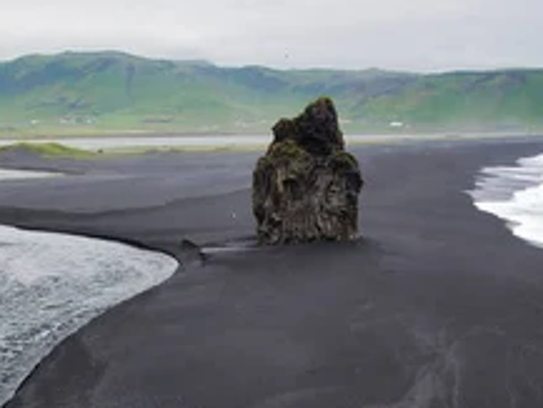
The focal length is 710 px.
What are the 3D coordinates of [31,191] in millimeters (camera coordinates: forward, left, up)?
(64996, 19940, 720)

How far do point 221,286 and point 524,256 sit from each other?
12.7 meters

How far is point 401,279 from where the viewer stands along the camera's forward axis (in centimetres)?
2602

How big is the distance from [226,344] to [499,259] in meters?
13.8

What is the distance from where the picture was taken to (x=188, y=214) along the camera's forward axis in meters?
48.4

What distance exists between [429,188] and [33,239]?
30.2 metres

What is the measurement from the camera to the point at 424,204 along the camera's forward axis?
48409 mm

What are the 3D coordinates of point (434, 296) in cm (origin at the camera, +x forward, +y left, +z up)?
(2313, -552, -315)

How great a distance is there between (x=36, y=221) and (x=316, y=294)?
29034mm

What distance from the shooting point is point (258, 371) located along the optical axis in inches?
696

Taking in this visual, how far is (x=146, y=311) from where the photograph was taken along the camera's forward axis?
2384 cm

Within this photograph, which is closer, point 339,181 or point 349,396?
point 349,396

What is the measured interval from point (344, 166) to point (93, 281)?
1306 cm

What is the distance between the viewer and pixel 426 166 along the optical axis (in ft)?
258

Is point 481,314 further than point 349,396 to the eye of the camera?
Yes

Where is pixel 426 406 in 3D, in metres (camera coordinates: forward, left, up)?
(14.46, -3.32, -4.34)

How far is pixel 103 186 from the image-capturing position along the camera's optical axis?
67693mm

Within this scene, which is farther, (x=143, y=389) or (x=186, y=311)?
(x=186, y=311)

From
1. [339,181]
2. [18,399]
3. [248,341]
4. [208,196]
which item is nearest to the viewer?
[18,399]

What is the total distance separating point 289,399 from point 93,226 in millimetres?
31734

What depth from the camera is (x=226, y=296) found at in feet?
83.8

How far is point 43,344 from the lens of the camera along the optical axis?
22024mm

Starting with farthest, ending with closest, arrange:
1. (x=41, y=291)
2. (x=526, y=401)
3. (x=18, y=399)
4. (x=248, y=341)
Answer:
(x=41, y=291)
(x=248, y=341)
(x=18, y=399)
(x=526, y=401)
